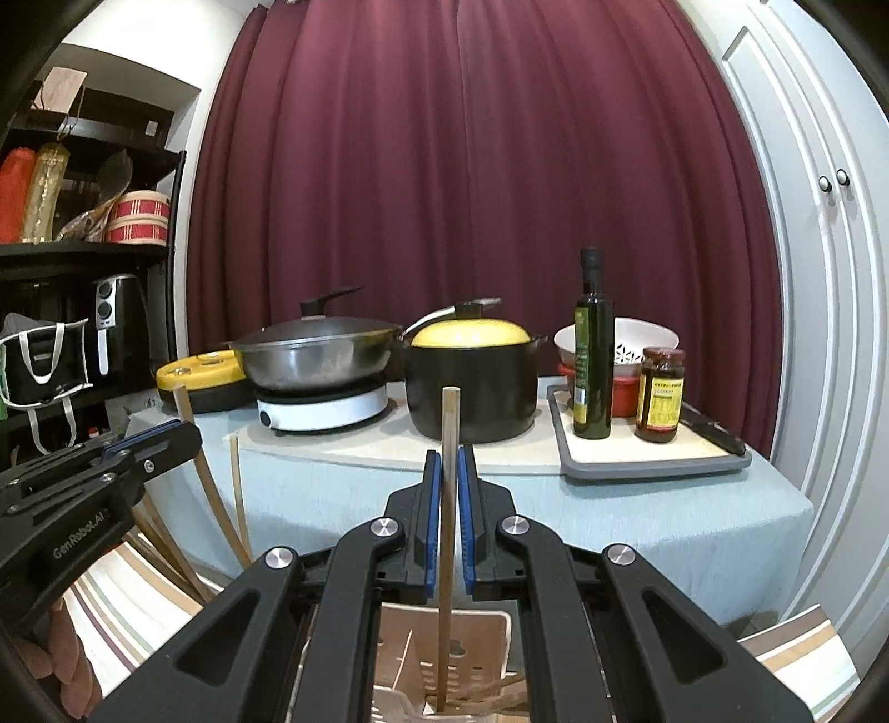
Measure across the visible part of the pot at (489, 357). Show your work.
Actual size ≈ 20.7 cm
Opposite edges: (405, 364), (537, 382)
Size in the image = √((537 − 405)² + (382 − 364)²) = 133 px
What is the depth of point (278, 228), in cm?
89.6
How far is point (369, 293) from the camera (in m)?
0.915
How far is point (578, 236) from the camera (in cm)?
74.5
